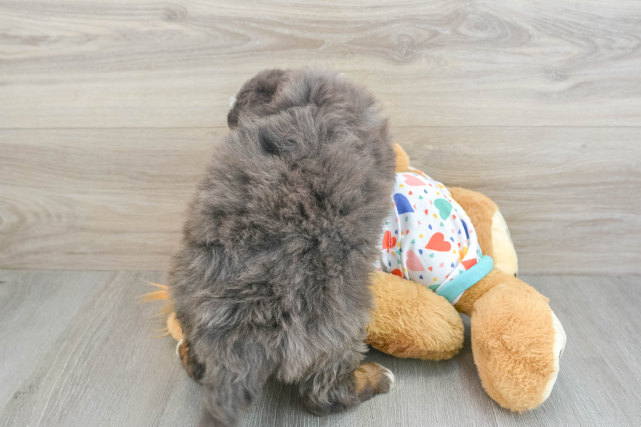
**Question:** Can you estimate how wide the teddy bear plush toy actually is (inches)? Just the number.
**Answer:** 7.7

**Question:** Tell me the width of the fluffy gray puppy in the real world. In inches, please. Just the number.
**Answer:** 5.4

**Question:** Tell me which of the fluffy gray puppy and the teddy bear plush toy is more distant from the lens.
**Answer:** teddy bear plush toy

